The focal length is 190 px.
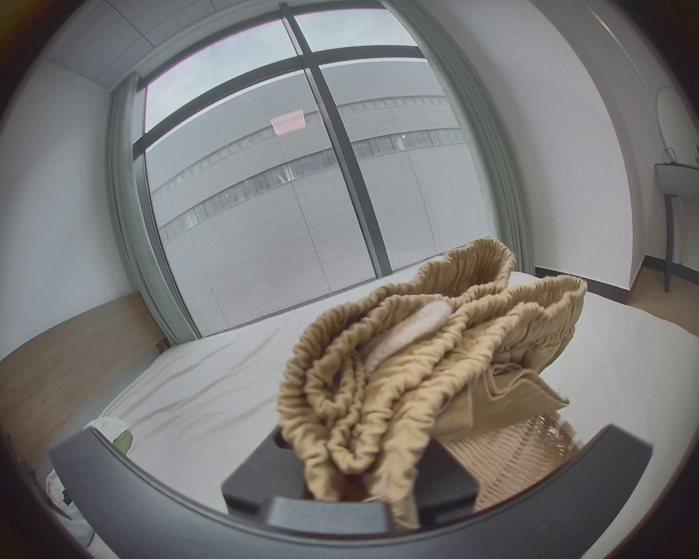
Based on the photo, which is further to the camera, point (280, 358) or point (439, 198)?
point (439, 198)

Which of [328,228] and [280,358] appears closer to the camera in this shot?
[280,358]

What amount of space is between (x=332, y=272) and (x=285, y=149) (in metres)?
0.83

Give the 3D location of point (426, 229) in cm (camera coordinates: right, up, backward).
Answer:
(47.6, 31.0, -109.0)

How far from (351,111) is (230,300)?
1.44m

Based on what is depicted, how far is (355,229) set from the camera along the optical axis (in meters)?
1.16

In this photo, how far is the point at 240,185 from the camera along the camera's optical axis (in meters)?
1.01

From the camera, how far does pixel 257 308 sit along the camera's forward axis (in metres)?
1.17

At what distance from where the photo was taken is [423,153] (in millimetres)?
1003

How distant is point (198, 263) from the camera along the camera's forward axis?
1.07 meters

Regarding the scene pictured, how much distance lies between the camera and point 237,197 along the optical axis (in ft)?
3.37

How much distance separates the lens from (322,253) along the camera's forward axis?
116.0 centimetres

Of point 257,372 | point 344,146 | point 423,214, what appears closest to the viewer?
point 257,372

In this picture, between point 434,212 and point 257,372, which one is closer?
point 257,372

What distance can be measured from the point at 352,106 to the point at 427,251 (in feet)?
3.40

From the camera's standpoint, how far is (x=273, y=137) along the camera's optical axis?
37.76 inches

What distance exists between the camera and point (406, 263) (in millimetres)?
1120

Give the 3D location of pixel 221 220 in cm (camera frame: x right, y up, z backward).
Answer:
(-81.4, 38.3, -104.4)

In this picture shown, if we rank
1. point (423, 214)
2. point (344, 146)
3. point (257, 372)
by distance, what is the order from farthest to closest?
1. point (423, 214)
2. point (344, 146)
3. point (257, 372)

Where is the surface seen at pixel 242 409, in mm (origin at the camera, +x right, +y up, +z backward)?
(-258, -315, -366)

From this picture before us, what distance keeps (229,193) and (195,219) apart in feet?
1.01

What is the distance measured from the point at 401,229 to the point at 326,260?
496 mm

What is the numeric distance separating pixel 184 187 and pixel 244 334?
1068 mm
